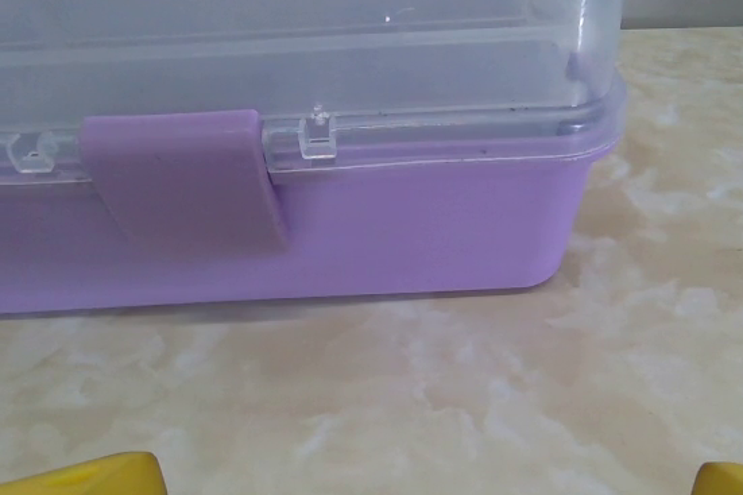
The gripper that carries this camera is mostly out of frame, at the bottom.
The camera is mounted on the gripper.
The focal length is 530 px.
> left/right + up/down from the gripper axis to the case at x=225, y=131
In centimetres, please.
You'd move 5.4 cm left and 4.8 cm up.
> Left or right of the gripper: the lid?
For the lid, it's left.
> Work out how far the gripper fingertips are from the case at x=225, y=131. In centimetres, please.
The fingertips are 10.5 cm from the case.
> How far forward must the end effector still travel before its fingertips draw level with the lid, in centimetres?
8.6 cm.
